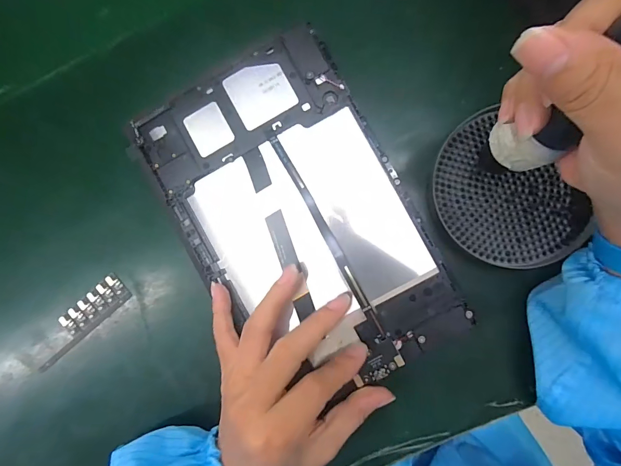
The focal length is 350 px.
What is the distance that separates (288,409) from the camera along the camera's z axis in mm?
193

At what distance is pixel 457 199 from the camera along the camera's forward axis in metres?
0.257

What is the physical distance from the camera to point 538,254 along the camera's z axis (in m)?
0.251

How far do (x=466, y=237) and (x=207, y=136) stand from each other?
0.200 metres

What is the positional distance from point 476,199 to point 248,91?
18.1 cm

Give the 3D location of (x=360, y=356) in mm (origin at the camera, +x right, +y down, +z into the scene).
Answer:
(31, 76, 216)

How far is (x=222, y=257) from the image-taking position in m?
0.397

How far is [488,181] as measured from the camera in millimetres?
256

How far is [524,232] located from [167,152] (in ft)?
0.862

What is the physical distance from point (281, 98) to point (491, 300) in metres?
0.210

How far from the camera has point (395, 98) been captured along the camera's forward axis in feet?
0.849

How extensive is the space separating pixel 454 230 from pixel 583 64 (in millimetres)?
149

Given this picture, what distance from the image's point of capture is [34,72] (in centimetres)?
35.9

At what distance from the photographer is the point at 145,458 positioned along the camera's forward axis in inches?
9.01

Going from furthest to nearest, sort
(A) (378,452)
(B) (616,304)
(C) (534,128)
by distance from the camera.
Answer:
(A) (378,452) → (B) (616,304) → (C) (534,128)

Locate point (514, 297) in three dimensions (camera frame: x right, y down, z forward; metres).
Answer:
(0.149, 0.047, 0.256)

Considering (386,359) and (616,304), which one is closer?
(616,304)

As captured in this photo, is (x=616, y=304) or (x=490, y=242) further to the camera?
(x=490, y=242)

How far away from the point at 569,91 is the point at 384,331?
169 mm

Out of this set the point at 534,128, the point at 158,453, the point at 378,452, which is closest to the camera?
the point at 534,128

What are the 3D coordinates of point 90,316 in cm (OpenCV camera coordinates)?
(-17.6, 6.7, 28.1)

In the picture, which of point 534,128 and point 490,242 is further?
point 490,242

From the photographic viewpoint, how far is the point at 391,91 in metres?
0.260
